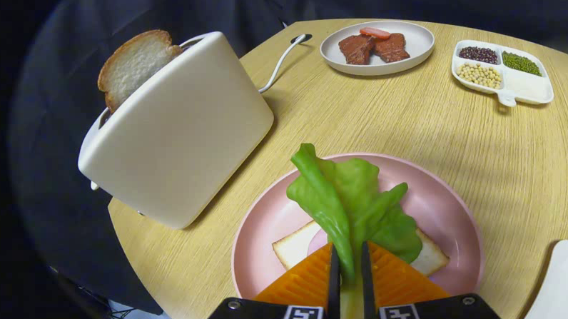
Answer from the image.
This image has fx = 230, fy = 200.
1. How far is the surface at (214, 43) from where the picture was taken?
Approximately 200 millimeters
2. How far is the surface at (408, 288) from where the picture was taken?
Approximately 77 millimeters
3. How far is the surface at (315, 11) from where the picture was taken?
Approximately 774 millimeters
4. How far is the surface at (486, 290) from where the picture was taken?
Approximately 105 millimeters
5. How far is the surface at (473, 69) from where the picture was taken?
Approximately 221 millimeters
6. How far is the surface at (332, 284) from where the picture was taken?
Approximately 93 millimeters
